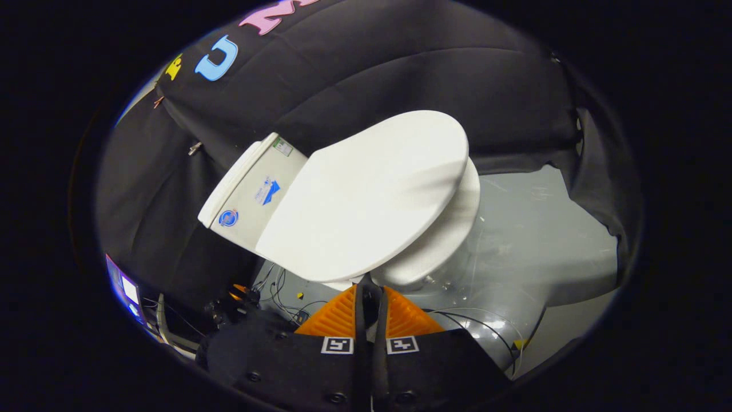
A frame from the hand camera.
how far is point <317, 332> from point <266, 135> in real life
Roughly 99.6 centimeters.
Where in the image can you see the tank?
<251, 194>
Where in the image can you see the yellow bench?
The camera can't see the yellow bench from here.
